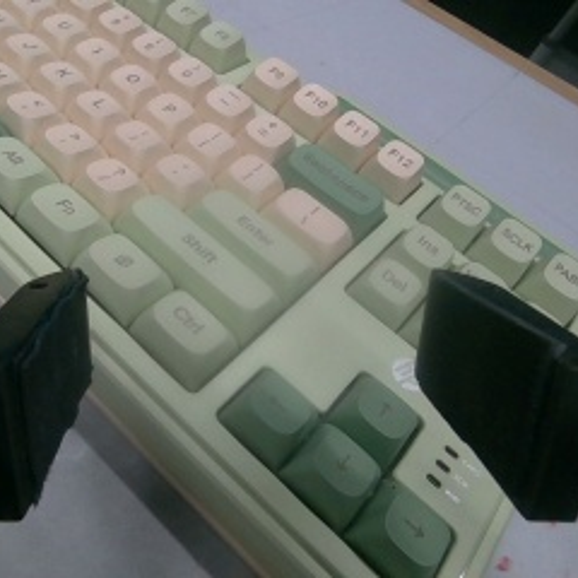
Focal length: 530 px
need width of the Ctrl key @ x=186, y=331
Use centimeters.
2.2 cm
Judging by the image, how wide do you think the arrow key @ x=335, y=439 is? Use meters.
0.016 m
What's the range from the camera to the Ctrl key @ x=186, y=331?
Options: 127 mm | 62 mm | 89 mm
127 mm
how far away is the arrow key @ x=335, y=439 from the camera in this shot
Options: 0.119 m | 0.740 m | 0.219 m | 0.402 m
0.119 m
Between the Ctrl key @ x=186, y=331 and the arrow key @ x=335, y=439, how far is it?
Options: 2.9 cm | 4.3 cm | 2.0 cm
4.3 cm
